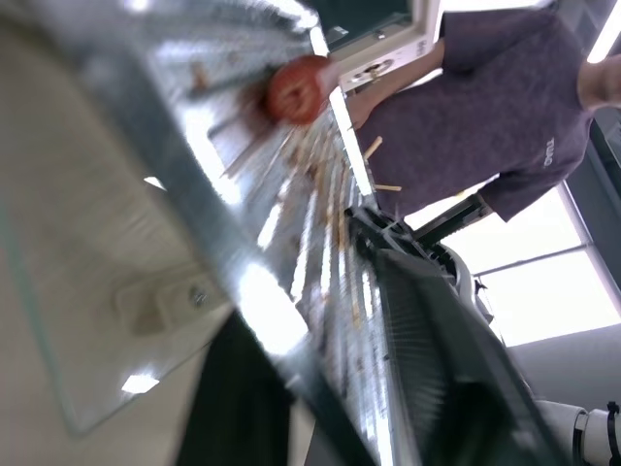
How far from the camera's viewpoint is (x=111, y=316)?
6.27 inches

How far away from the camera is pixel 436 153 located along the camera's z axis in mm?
895

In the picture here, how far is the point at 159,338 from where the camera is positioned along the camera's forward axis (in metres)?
0.180

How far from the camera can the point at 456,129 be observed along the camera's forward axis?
2.882 feet

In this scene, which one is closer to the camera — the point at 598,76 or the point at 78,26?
the point at 78,26

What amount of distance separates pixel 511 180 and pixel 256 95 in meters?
0.962

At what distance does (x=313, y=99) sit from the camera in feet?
0.475

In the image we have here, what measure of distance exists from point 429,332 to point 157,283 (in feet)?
0.506

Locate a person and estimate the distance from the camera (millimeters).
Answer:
[485,106], 862 millimeters

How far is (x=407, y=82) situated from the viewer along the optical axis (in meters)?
0.888

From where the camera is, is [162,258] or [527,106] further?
[527,106]

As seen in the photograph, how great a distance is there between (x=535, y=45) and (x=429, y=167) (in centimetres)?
35.1

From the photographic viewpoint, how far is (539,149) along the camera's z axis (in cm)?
89.1

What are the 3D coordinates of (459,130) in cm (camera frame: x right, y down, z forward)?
(34.5, -24.2, 87.9)

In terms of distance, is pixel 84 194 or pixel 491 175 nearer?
pixel 84 194

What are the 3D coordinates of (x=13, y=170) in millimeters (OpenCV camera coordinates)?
(-107, -23, 136)

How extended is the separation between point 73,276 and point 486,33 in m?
0.965

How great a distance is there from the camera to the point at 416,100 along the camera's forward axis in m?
0.886
